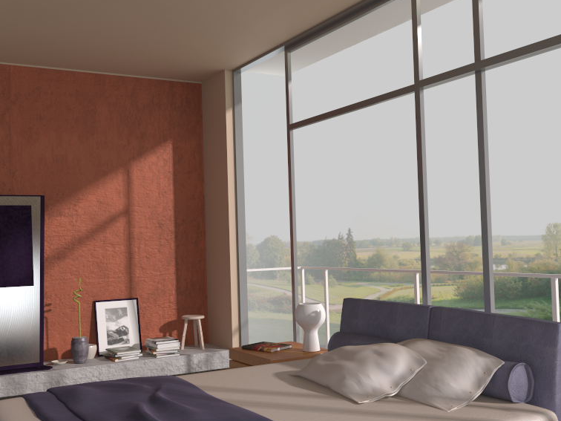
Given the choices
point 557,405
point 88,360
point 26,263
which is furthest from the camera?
point 88,360

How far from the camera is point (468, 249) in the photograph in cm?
2281

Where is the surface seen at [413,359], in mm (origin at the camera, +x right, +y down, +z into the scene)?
(681, 765, 3394)

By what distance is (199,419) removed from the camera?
2.81m

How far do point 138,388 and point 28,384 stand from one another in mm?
2714

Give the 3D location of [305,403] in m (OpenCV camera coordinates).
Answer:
(0.12, 0.94, 3.19)

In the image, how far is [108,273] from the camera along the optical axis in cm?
664

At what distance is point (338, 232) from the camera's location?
77.0ft

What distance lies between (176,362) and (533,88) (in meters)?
19.8

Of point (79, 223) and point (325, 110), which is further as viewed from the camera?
point (325, 110)

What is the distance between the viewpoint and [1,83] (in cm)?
621

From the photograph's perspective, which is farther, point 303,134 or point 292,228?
point 303,134

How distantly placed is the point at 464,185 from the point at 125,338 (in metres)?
18.3

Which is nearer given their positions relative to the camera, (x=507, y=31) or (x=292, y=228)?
(x=292, y=228)

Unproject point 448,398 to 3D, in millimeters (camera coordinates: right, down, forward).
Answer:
(787, 881, 3111)

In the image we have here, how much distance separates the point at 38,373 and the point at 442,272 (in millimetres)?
3578

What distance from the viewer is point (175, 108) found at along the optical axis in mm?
7136

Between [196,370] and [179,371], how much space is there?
173 mm

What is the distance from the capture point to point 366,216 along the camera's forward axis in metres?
23.3

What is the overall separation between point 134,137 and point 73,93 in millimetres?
755

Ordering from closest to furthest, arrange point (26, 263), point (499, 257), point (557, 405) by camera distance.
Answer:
point (557, 405) → point (26, 263) → point (499, 257)

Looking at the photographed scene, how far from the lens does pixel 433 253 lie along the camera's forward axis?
2298cm

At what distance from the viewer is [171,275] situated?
7.00 metres
